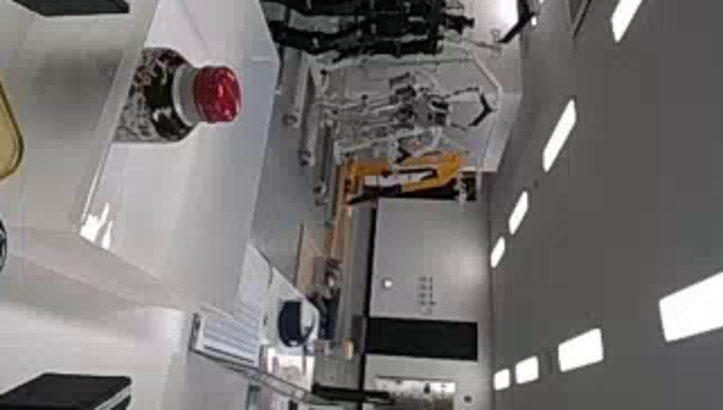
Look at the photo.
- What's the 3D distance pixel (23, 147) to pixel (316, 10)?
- ~2.91 m
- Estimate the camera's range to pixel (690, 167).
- ~3.03 m
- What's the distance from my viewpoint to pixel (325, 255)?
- ~5.54 m
